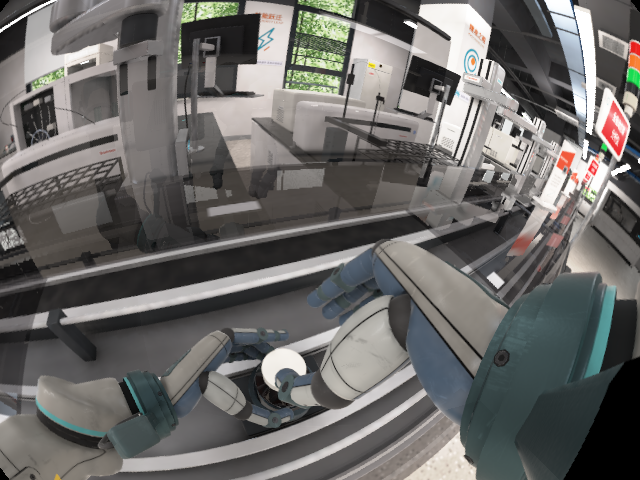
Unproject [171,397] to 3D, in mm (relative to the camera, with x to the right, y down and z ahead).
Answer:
(-120, 127, 135)

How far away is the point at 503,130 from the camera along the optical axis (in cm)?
760.0

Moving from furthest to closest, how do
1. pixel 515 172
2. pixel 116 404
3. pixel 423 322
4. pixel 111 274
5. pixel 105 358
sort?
pixel 515 172, pixel 111 274, pixel 105 358, pixel 116 404, pixel 423 322

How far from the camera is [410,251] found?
0.328 ft

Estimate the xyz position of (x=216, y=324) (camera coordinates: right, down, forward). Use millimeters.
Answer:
(-185, 151, 377)

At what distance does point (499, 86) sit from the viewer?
91.7cm

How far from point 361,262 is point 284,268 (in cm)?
30.5

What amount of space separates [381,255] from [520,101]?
1115.9 centimetres

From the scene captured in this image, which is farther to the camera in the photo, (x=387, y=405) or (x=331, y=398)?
(x=387, y=405)

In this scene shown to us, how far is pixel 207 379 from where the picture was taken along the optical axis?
0.165 meters

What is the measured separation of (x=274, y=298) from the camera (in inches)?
17.61

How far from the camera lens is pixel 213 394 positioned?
6.26 inches

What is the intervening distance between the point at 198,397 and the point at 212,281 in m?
0.247

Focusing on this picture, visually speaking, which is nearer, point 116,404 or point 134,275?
point 116,404

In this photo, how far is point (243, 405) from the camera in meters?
0.171

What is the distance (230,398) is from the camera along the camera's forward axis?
0.164 m

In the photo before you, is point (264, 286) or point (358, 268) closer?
point (358, 268)

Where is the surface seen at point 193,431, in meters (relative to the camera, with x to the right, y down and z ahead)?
(-0.180, 0.272, 0.223)

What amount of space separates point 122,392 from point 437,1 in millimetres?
3604

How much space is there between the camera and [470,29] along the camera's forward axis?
1.473 m

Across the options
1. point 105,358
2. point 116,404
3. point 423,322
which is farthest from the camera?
point 105,358

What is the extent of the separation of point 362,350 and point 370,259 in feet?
0.217

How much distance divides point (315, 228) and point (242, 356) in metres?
0.342
